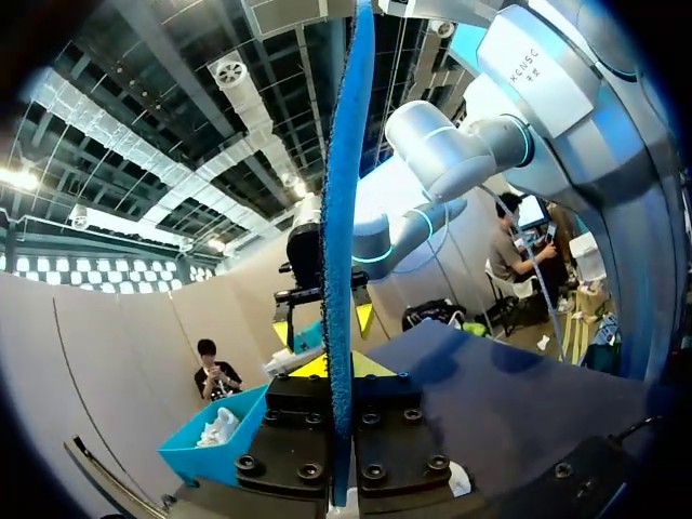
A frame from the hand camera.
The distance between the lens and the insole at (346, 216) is 58 millimetres.
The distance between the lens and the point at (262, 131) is 3748 millimetres.
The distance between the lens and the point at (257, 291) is 2537 millimetres.
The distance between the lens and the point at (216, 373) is 1769 millimetres.
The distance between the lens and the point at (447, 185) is 316 millimetres.
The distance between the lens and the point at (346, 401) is 67 millimetres.
